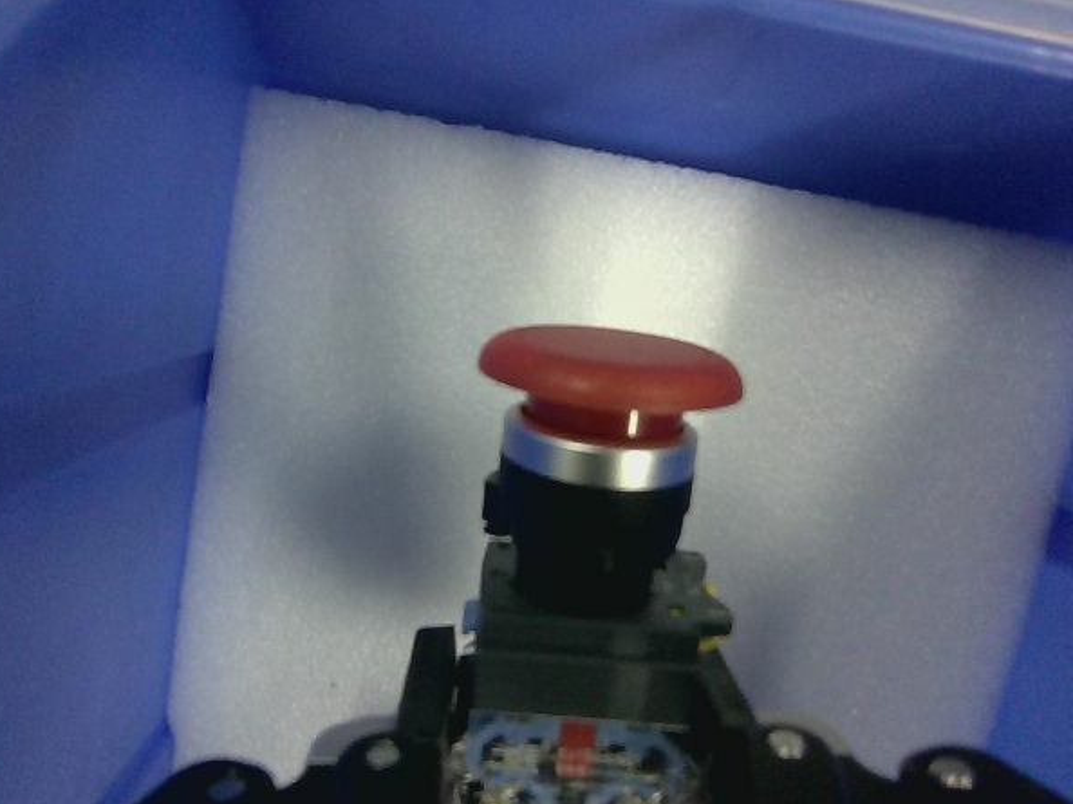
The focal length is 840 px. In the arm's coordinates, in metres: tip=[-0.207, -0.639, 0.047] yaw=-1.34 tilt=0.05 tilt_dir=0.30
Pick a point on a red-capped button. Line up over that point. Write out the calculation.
Red-capped button: pixel (613, 383)
Spot straight below the gripper: (554, 640)
Gap right in the image ~ 0.006 m
Gap up in the image ~ 0.058 m
Image right, in the arm's axes = (cos(yaw), sin(yaw)) = (cos(-1.34), sin(-1.34)) = (0.229, -0.973)
Image up, in the arm's axes = (-sin(yaw), cos(yaw)) = (0.973, 0.229)
Move = gap right * image right + gap up * image up = 0.006 * (0.229, -0.973) + 0.058 * (0.973, 0.229) = (0.058, 0.007) m
New position = tip + move = (-0.207, -0.639) + (0.058, 0.007) = (-0.149, -0.632) m
Length of the move = sqrt(0.058**2 + 0.007**2) = 0.058 m
Lined up before the move (within 0.02 m)? 0.058 >= 0.02, so no
